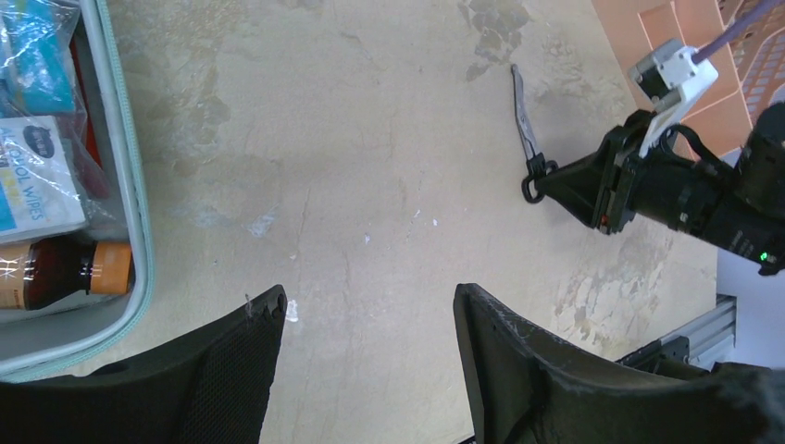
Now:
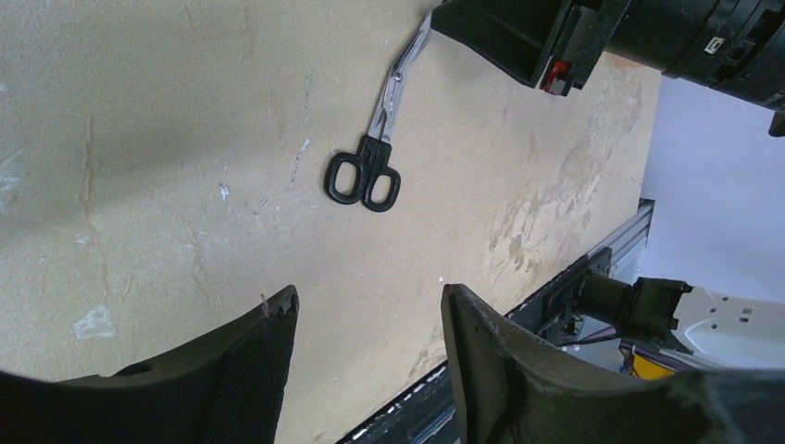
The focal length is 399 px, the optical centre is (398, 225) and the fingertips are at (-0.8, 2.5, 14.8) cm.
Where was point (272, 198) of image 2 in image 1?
[394, 246]
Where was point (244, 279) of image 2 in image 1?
[371, 300]
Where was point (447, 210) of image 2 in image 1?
[516, 274]
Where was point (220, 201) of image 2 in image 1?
[364, 244]
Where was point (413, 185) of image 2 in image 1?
[489, 250]
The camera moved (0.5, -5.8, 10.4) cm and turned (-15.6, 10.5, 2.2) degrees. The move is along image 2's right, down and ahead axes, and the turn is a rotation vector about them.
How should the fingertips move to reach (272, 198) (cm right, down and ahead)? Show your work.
Match in image 1: (394, 246)
Lens distortion: small
Without the rotation = (394, 246) rotated by (15.6, -10.5, -2.2) degrees = (317, 137)
Disparity in y = 137 − 198 = -61 px
Pixels from centre = 137 − 225 = -88 px
Depth = (focal length × move down − pixels from centre × move ahead) ÷ disparity = (399 × (-5.8) − (-88) × 10.4) ÷ (-61) = (-2314.2 − (-915.2)) ÷ (-61) = -1399 ÷ (-61) = 22.9 cm
Right of the camera = (x − centre x) × depth ÷ focal length = (272 − 398) × 22.9 ÷ 399 = -7.2 cm
Down from the camera = (y − centre y) × depth ÷ focal length = (198 − 225) × 22.9 ÷ 399 = -1.5 cm
From the fingertips = (right, down, depth) − fingertips = (-7.2, -1.5, 22.9) − (-0.8, 2.5, 14.8) = (-6.4, -4.0, 8.1) cm
Between the fingers? no
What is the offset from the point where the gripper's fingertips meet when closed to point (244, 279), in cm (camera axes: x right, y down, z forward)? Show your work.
Match in image 1: (371, 300)
Lens distortion: small
Without the rotation = (371, 300) rotated by (15.6, -10.5, -2.2) degrees = (297, 193)
Disparity in y = 193 − 279 = -86 px
Pixels from centre = 193 − 225 = -32 px
Depth = (focal length × move down − pixels from centre × move ahead) ÷ disparity = (399 × (-5.8) − (-32) × 10.4) ÷ (-86) = (-2314.2 − (-332.8)) ÷ (-86) = -1981.4 ÷ (-86) = 23.0 cm
Right of the camera = (x − centre x) × depth ÷ focal length = (244 − 398) × 23.0 ÷ 399 = -8.9 cm
Down from the camera = (y − centre y) × depth ÷ focal length = (279 − 225) × 23.0 ÷ 399 = 3.1 cm
From the fingertips = (right, down, depth) − fingertips = (-8.9, 3.1, 23.0) − (-0.8, 2.5, 14.8) = (-8.1, 0.6, 8.2) cm
Between the fingers? no
